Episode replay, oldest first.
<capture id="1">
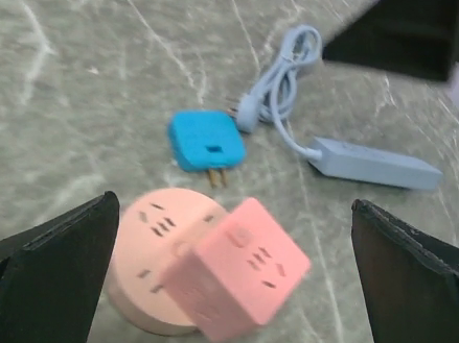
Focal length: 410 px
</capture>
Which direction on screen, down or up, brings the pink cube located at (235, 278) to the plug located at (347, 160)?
up
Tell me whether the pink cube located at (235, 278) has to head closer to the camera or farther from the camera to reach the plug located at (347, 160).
farther
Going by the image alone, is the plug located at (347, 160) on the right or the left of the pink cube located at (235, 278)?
right
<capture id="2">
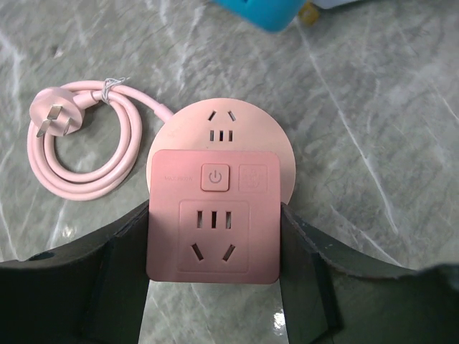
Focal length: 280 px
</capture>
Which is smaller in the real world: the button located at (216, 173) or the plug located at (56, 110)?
the button
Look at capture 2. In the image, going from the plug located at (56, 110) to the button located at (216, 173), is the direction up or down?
down
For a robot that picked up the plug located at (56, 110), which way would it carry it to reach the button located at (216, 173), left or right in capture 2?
right
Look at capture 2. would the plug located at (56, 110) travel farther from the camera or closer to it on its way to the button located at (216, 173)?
closer
